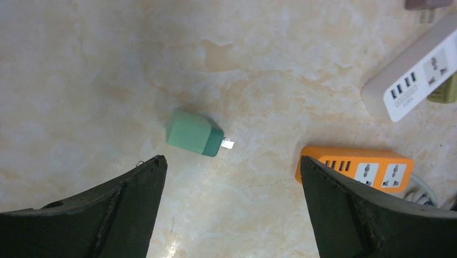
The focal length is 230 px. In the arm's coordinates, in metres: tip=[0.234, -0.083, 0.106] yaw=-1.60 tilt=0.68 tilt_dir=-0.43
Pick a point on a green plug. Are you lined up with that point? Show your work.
Green plug: pixel (194, 133)
Where the gripper would land if it went straight down: (213, 136)
Offset right in the picture: about -0.016 m
Offset up in the picture: about 0.004 m
Picture right, in the arm's axes = (cos(yaw), sin(yaw)) = (cos(-1.60), sin(-1.60)) = (-0.029, -1.000)
Picture up, in the arm's axes = (-sin(yaw), cos(yaw)) = (1.000, -0.029)
Move = offset right * picture right + offset up * picture up = -0.016 * (-0.029, -1.000) + 0.004 * (1.000, -0.029) = (0.004, 0.016) m
Goal = tip + move = (0.234, -0.083) + (0.004, 0.016) = (0.238, -0.067) m
Length of the move = sqrt(0.004^2 + 0.016^2) = 0.016 m
Lined up (within 0.02 m)? 0.016 < 0.02, so yes
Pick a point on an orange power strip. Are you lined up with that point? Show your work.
Orange power strip: pixel (378, 167)
Where the gripper would land if it went straight down: (213, 136)
Offset right in the picture: about 0.212 m
Offset up in the picture: about -0.063 m
Picture right, in the arm's axes = (cos(yaw), sin(yaw)) = (cos(-1.60), sin(-1.60)) = (-0.029, -1.000)
Picture up, in the arm's axes = (-sin(yaw), cos(yaw)) = (1.000, -0.029)
Move = offset right * picture right + offset up * picture up = 0.212 * (-0.029, -1.000) + (-0.063) * (1.000, -0.029) = (-0.069, -0.210) m
Goal = tip + move = (0.234, -0.083) + (-0.069, -0.210) = (0.165, -0.293) m
Length of the move = sqrt((-0.069)^2 + (-0.210)^2) = 0.221 m
Lined up (within 0.02 m)? 0.221 >= 0.02, so no
